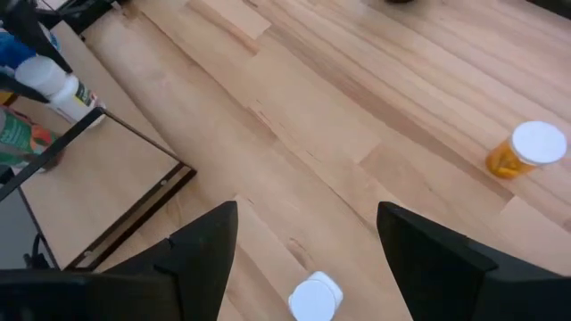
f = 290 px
(1) Using the camera's axis convention (x right, y down, z forward), give the vector in cm that goes from the gripper's fingertips to the white bottle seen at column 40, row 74.
Solution: [-28.2, -11.9, 21.4]
